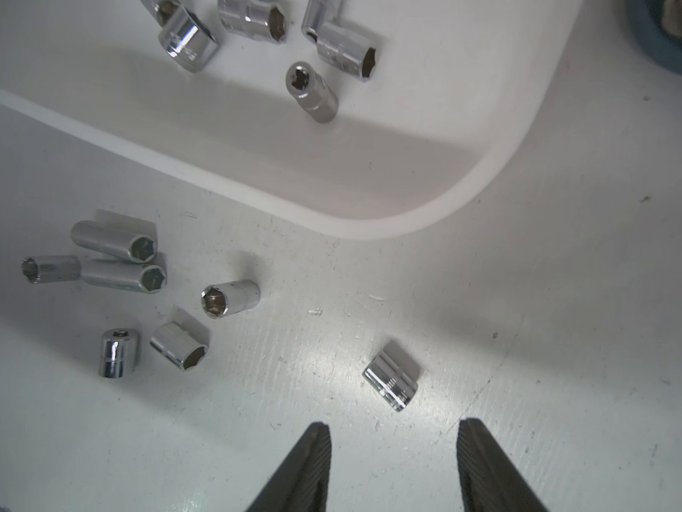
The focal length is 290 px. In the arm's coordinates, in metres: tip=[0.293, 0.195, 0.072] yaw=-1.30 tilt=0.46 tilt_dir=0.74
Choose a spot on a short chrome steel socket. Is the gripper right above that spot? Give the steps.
Short chrome steel socket: pixel (390, 382)
Spot straight below the gripper: (401, 361)
Offset right in the picture ~ -0.006 m
Offset up in the picture ~ -0.010 m
Picture right, in the arm's axes = (cos(yaw), sin(yaw)) = (cos(-1.30), sin(-1.30)) = (0.267, -0.964)
Picture up, in the arm's axes = (-sin(yaw), cos(yaw)) = (0.964, 0.267)
Move = offset right * picture right + offset up * picture up = -0.006 * (0.267, -0.964) + (-0.010) * (0.964, 0.267) = (-0.011, 0.003) m
Target = tip + move = (0.293, 0.195) + (-0.011, 0.003) = (0.282, 0.198) m
Length of the move = sqrt((-0.011)**2 + 0.003**2) = 0.011 m
Lined up (within 0.02 m)? 0.011 < 0.02, so yes
